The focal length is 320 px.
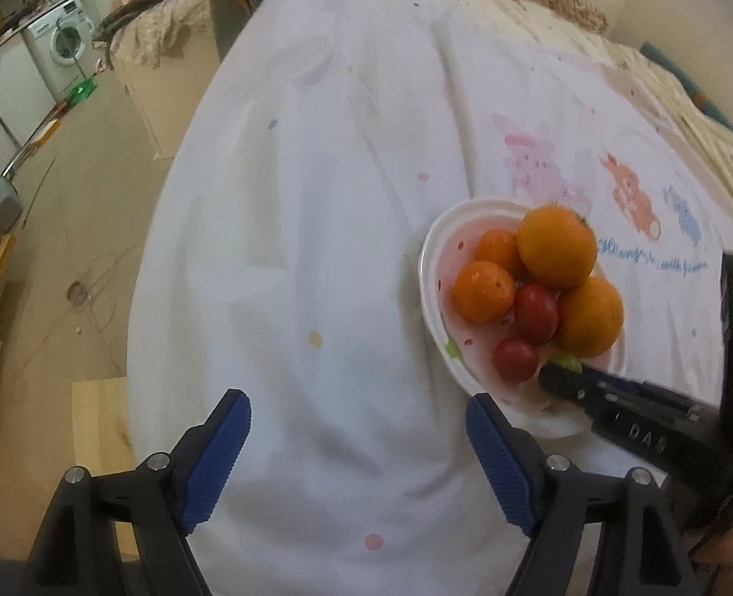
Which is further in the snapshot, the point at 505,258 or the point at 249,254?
the point at 505,258

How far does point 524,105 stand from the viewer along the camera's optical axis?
36.5cm

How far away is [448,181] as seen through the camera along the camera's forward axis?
0.899 ft

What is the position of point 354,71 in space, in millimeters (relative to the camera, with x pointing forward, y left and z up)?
(328, 12, 278)

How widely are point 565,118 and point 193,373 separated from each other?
0.557 m

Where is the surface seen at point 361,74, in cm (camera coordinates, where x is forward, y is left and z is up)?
(32.7, 0.5, 27.2)

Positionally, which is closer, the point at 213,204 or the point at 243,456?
the point at 243,456

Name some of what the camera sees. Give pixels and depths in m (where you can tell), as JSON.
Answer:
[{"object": "plate", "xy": [429, 266], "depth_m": 0.217}, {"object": "washing machine", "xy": [60, 41]}]

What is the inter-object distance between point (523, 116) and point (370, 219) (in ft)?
0.996

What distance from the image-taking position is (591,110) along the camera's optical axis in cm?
40.1

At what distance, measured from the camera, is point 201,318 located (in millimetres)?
181

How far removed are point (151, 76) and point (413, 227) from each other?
2.447 ft

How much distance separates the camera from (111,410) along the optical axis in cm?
44.9

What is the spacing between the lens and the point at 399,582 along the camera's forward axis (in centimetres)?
13.4

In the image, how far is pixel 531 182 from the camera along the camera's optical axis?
0.298 metres

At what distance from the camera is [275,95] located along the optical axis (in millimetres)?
253

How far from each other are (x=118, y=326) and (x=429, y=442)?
2.814 ft

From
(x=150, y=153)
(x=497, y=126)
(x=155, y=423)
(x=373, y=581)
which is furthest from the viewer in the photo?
(x=150, y=153)
